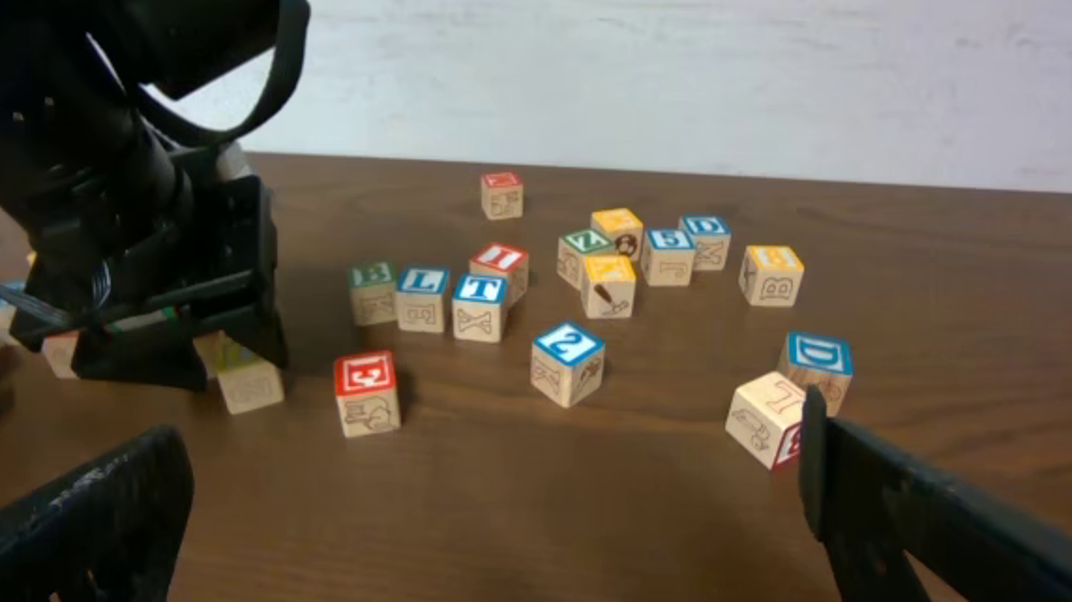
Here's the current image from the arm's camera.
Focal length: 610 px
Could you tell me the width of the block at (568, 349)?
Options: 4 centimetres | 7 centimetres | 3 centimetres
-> 4 centimetres
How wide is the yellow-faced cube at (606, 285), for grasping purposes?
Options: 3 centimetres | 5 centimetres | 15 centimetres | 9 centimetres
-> 3 centimetres
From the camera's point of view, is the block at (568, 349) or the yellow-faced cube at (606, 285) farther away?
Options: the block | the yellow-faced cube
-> the yellow-faced cube
